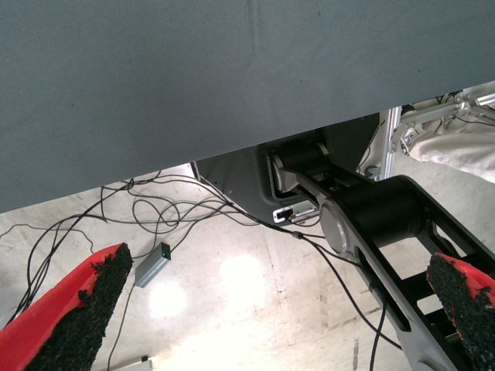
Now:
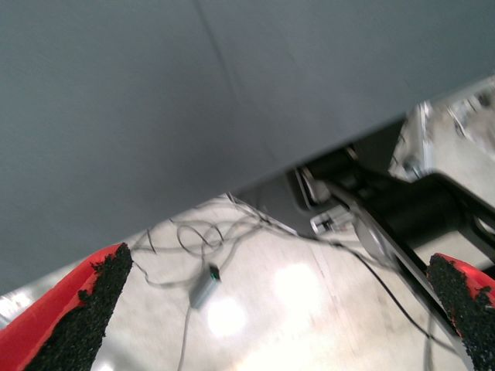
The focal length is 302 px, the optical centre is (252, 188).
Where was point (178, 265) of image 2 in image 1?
[128, 239]
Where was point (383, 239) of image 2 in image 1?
[349, 233]
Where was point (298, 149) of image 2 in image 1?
[305, 117]
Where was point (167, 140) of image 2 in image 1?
[172, 75]
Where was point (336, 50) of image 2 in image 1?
[365, 19]
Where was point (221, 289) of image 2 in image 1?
[170, 269]
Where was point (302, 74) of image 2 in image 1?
[327, 36]
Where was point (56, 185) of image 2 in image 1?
[30, 101]
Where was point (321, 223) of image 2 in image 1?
[283, 216]
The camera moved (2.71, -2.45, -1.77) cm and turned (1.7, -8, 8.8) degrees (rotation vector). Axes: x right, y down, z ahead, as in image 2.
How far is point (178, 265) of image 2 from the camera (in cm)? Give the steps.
Same point in image 1: (128, 239)
Lens distortion: small
Corrected for the turn = (128, 239) rotated by (-1.7, 8, -8.8) degrees = (184, 260)
Parallax in x = 184 - 178 = 6 px, too small to triangulate
Depth by eye ≈ 132.0 cm
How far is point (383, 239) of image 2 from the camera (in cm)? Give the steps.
Same point in image 1: (349, 233)
Lens distortion: small
Corrected for the turn = (349, 233) rotated by (-1.7, 8, -8.8) degrees = (405, 225)
Parallax in x = 405 - 383 = 22 px
Pixels from centre = 405 - 252 = 153 px
Depth = (focal length * move right - pixels from centre * move ahead) / parallax = (302 * 2.71 - 153 * (-1.77)) / 22 = (818.42 - (-270.81)) / 22 = 1089.23 / 22 = 49.5 cm
